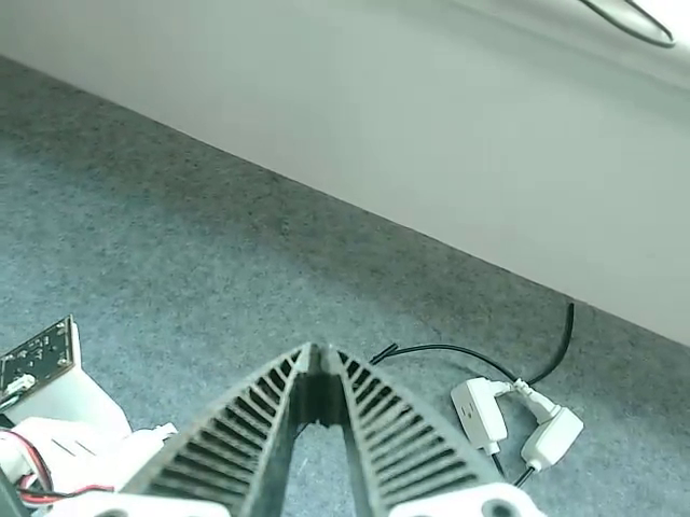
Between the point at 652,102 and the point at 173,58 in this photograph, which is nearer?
the point at 652,102

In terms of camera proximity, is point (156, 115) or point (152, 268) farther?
point (156, 115)

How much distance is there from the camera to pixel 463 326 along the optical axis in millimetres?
461

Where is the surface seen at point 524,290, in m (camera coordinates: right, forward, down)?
(0.171, 0.502, 0.032)

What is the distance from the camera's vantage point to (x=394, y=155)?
461mm

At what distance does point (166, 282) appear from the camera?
431 mm

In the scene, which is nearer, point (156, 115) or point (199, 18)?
point (199, 18)

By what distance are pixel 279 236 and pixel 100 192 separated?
17.9cm

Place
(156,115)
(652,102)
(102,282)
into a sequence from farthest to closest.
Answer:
1. (156,115)
2. (102,282)
3. (652,102)

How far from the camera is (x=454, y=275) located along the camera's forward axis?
0.498m

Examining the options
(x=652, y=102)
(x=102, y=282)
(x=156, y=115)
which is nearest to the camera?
(x=652, y=102)

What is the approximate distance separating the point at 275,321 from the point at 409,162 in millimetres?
193

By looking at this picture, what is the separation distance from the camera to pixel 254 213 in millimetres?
500

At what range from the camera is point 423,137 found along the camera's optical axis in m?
0.433

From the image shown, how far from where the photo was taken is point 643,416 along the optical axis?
0.438 m

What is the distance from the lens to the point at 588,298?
48.8cm

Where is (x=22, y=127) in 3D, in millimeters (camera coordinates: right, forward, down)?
(-354, 512, -139)

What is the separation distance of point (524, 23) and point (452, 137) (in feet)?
0.389

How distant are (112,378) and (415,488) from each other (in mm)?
358

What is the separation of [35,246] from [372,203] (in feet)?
1.032

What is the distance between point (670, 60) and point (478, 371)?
27.5 centimetres

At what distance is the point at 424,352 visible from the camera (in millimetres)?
437

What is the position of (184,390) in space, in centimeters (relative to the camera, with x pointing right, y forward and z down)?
(-13.4, 37.7, 10.1)
